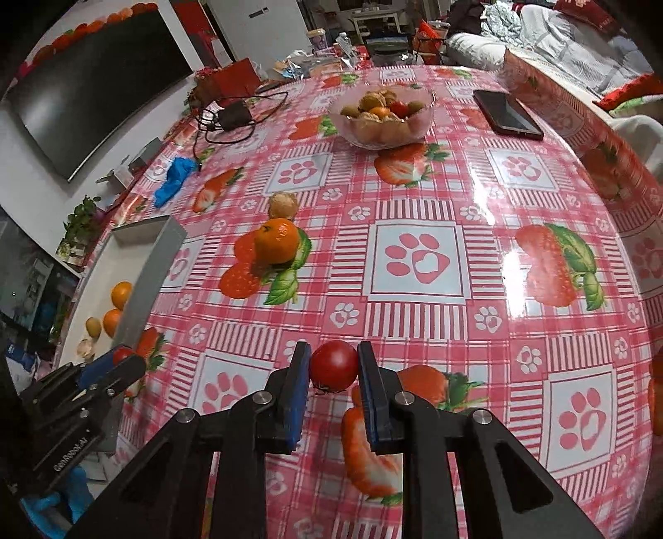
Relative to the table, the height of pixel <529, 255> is zero centimetres.
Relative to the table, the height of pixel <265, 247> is two centimetres.
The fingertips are three centimetres off the table.
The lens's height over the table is sixteen centimetres.
